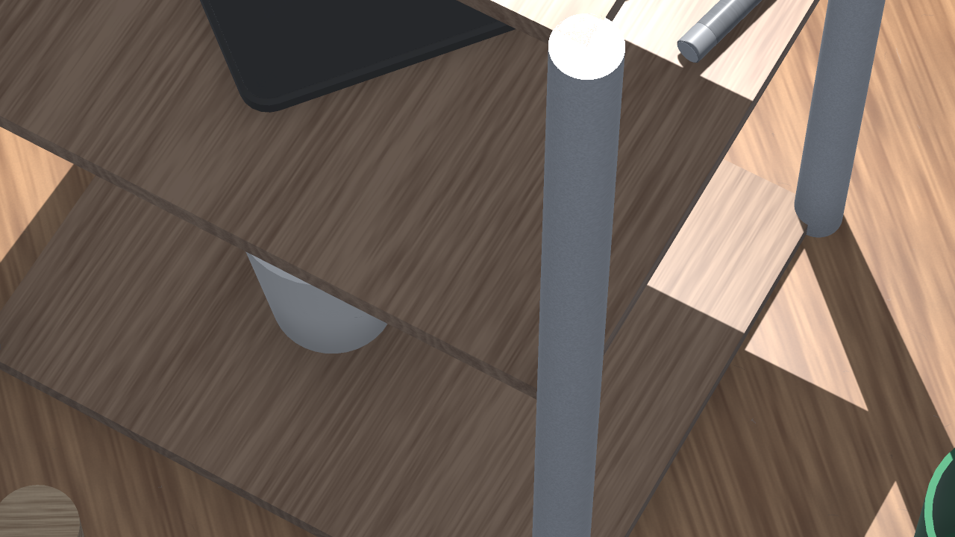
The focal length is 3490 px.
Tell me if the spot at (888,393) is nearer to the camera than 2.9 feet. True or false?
false
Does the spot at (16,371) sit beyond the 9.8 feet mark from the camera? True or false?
false
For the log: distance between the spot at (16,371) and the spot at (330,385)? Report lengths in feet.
0.4 feet
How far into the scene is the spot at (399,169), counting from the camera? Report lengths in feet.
4.0 feet
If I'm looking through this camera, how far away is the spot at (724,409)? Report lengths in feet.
4.8 feet
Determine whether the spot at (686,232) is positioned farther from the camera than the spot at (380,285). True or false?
true
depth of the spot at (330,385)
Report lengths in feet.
4.7 feet
